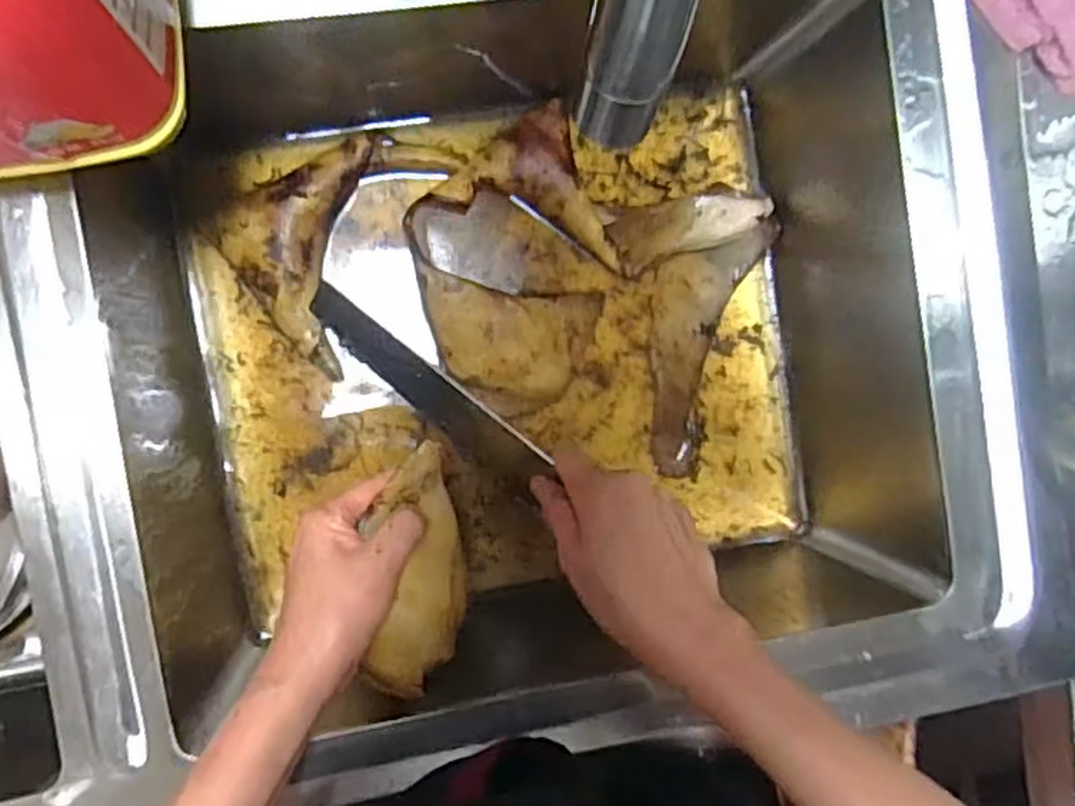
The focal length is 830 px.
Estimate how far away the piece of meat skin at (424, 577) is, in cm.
46.4
